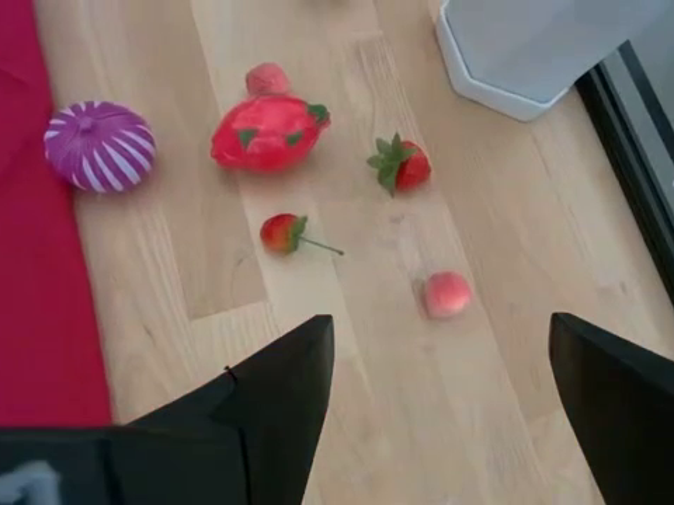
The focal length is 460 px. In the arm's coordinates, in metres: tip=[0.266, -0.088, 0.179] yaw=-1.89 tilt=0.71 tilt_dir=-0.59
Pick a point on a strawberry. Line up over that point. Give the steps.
Strawberry: at (399, 160)
Spot straight below the gripper: (347, 377)
Offset right in the image ≈ 0.027 m
Offset up in the image ≈ 0.141 m
Image right, in the arm's axes = (cos(yaw), sin(yaw)) = (cos(-1.89), sin(-1.89)) = (-0.314, -0.949)
Image up, in the arm's axes = (-sin(yaw), cos(yaw)) = (0.949, -0.314)
Move = offset right * image right + offset up * image up = 0.027 * (-0.314, -0.949) + 0.141 * (0.949, -0.314) = (0.125, -0.070) m
New position = tip + move = (0.266, -0.088) + (0.125, -0.070) = (0.391, -0.158) m
Distance to move = sqrt(0.125^2 + (-0.070)^2) = 0.143 m
Lined up already (within 0.02 m)? 0.143 >= 0.02, so no
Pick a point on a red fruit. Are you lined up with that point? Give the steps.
Red fruit: at (271, 128)
Spot straight below the gripper: (347, 377)
Offset right in the image ≈ -0.057 m
Offset up in the image ≈ 0.142 m
Image right, in the arm's axes = (cos(yaw), sin(yaw)) = (cos(-1.89), sin(-1.89)) = (-0.314, -0.949)
Image up, in the arm's axes = (-sin(yaw), cos(yaw)) = (0.949, -0.314)
Move = offset right * image right + offset up * image up = -0.057 * (-0.314, -0.949) + 0.142 * (0.949, -0.314) = (0.153, 0.010) m
New position = tip + move = (0.266, -0.088) + (0.153, 0.010) = (0.419, -0.078) m
Distance to move = sqrt(0.153^2 + 0.010^2) = 0.153 m
Lined up (within 0.02 m)? 0.153 >= 0.02, so no
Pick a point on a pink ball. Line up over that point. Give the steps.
Pink ball: at (448, 293)
Spot straight below the gripper: (347, 377)
Offset right in the image ≈ 0.062 m
Offset up in the image ≈ 0.052 m
Image right, in the arm's axes = (cos(yaw), sin(yaw)) = (cos(-1.89), sin(-1.89)) = (-0.314, -0.949)
Image up, in the arm's axes = (-sin(yaw), cos(yaw)) = (0.949, -0.314)
Move = offset right * image right + offset up * image up = 0.062 * (-0.314, -0.949) + 0.052 * (0.949, -0.314) = (0.030, -0.075) m
New position = tip + move = (0.266, -0.088) + (0.030, -0.075) = (0.296, -0.163) m
Distance to move = sqrt(0.030^2 + (-0.075)^2) = 0.081 m
Lined up already (within 0.02 m)? 0.081 >= 0.02, so no
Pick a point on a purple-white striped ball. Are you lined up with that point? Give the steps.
Purple-white striped ball: at (100, 139)
Spot straight below the gripper: (347, 377)
Offset right in the image ≈ -0.148 m
Offset up in the image ≈ 0.123 m
Image right, in the arm's axes = (cos(yaw), sin(yaw)) = (cos(-1.89), sin(-1.89)) = (-0.314, -0.949)
Image up, in the arm's axes = (-sin(yaw), cos(yaw)) = (0.949, -0.314)
Move = offset right * image right + offset up * image up = -0.148 * (-0.314, -0.949) + 0.123 * (0.949, -0.314) = (0.163, 0.102) m
New position = tip + move = (0.266, -0.088) + (0.163, 0.102) = (0.429, 0.014) m
Distance to move = sqrt(0.163^2 + 0.102^2) = 0.192 m
Lined up (within 0.02 m)? 0.192 >= 0.02, so no
